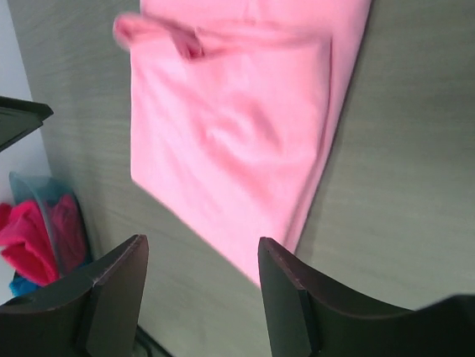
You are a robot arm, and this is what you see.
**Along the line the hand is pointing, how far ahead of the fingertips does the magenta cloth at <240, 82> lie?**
0.149 metres.

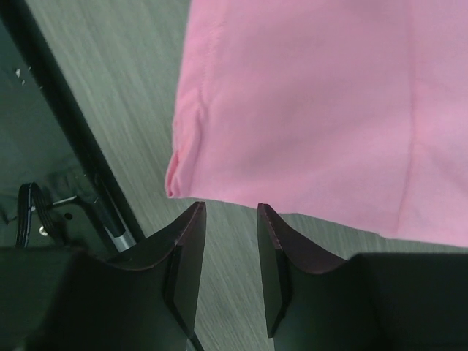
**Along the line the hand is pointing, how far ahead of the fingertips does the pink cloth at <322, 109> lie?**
0.076 metres.

